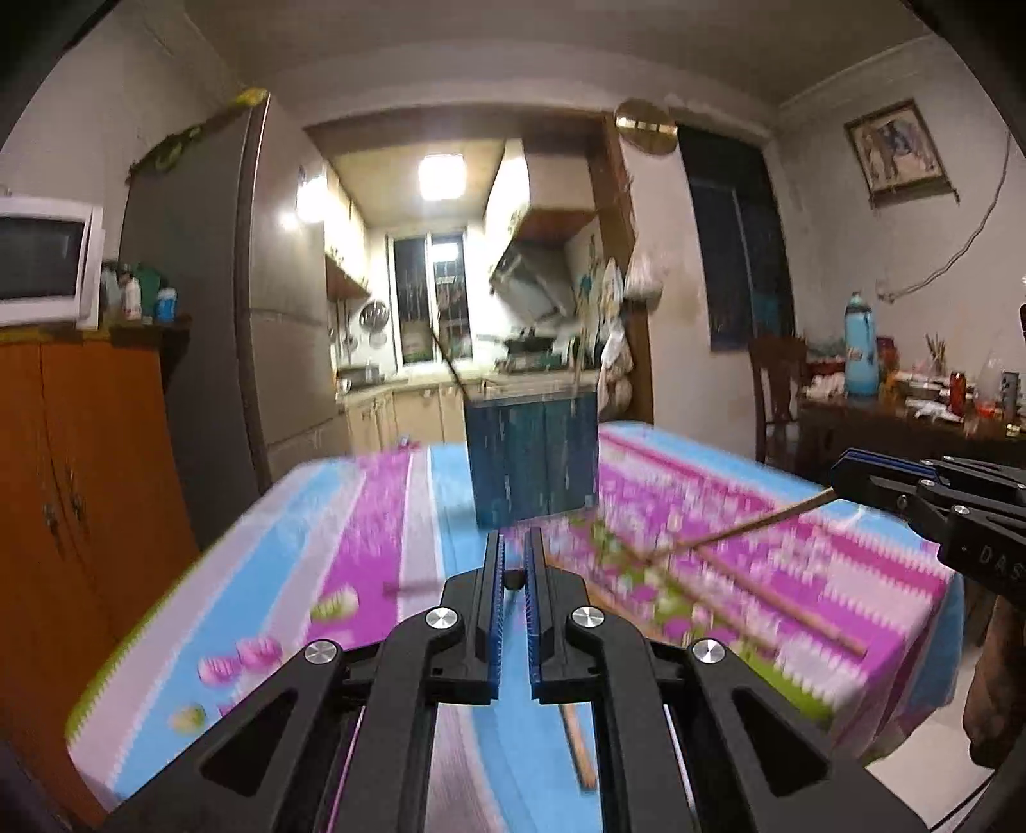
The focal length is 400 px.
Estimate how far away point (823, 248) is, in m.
1.631
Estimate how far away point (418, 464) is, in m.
0.692
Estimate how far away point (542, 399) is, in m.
0.388
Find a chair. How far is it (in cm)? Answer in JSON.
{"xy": [780, 398], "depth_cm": 172.7}
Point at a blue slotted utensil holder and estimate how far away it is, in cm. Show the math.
Pixel: (533, 462)
Edges: (469, 463), (597, 451)
Size in the image = sqrt((597 - 469)^2 + (463 - 451)^2) = 129 px
Real size ≈ 13.8 cm
Distance from the camera = focal length * real size / size in the image = 400 * 13.8 / 129 = 42.8 cm
